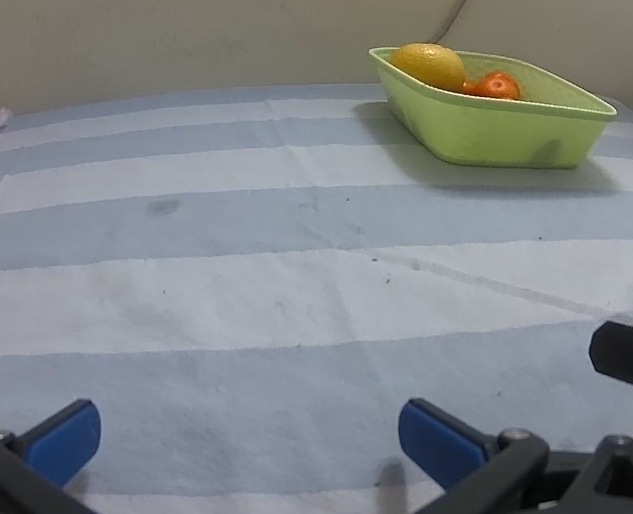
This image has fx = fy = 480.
**So how far away from us is pixel x=245, y=37 in this picture?**
45.6 cm

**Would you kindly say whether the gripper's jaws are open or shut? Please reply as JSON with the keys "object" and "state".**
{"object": "gripper jaws", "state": "open"}

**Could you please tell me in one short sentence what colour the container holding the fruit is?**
The container is light green.

**Is pixel x=298, y=158 farther from the camera than pixel x=114, y=251, or is it the other way around?**
Pixel x=298, y=158

**So how far away from us is pixel x=4, y=105 in this picture?**
42.3 cm

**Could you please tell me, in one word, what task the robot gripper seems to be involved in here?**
Unclear

**Quick one: depth of the yellow fruit at pixel x=429, y=65?**
36.4 cm

